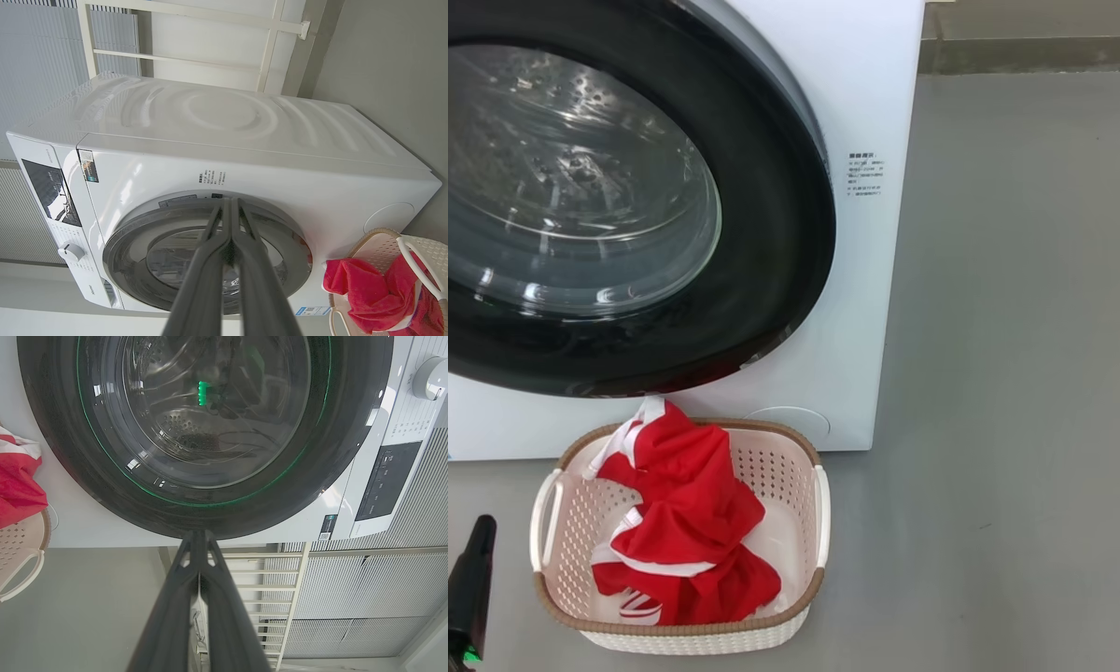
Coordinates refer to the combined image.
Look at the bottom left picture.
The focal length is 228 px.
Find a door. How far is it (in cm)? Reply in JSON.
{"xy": [87, 477], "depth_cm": 38.3}
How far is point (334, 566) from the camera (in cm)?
161.4
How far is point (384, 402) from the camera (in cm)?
34.2
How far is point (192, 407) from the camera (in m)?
0.370
